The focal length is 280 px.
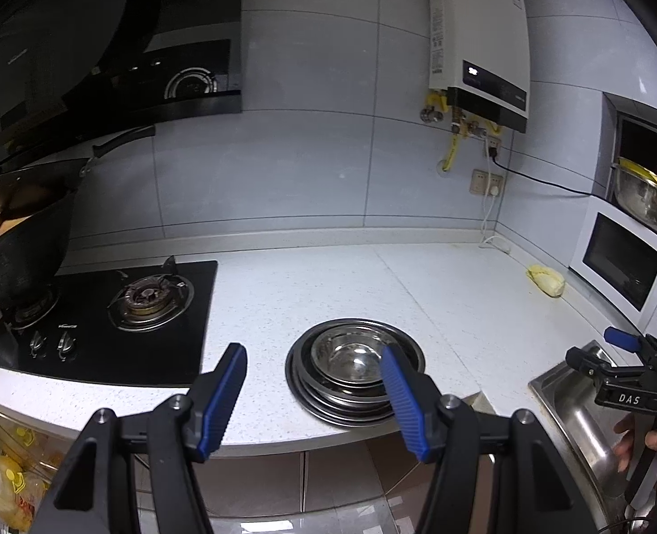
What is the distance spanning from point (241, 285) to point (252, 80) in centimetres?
49.5

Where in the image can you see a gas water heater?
[479, 49]

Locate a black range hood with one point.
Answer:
(94, 58)

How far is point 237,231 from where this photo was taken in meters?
0.714

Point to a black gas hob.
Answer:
(108,318)

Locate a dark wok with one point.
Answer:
[19, 246]

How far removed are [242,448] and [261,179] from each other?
0.600 metres

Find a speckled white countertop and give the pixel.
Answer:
(318, 287)

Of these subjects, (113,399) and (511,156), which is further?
(511,156)

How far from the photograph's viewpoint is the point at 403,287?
61.8cm

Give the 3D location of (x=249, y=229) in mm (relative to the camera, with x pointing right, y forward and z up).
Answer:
(-214, 721, 103)

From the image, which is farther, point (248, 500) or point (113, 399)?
point (248, 500)

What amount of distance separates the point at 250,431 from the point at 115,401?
0.715 feet

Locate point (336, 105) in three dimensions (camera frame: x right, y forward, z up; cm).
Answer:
(2.5, 61.3, 41.2)

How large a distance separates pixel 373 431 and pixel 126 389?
37.0cm

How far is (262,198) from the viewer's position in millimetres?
690

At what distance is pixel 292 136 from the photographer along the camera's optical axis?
629 millimetres

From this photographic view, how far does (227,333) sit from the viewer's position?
44.6 centimetres

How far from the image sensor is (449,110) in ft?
2.185

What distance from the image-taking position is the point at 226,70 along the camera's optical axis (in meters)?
0.452

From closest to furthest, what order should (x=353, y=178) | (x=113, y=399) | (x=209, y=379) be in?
(x=209, y=379) → (x=113, y=399) → (x=353, y=178)

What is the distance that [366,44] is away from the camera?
538mm
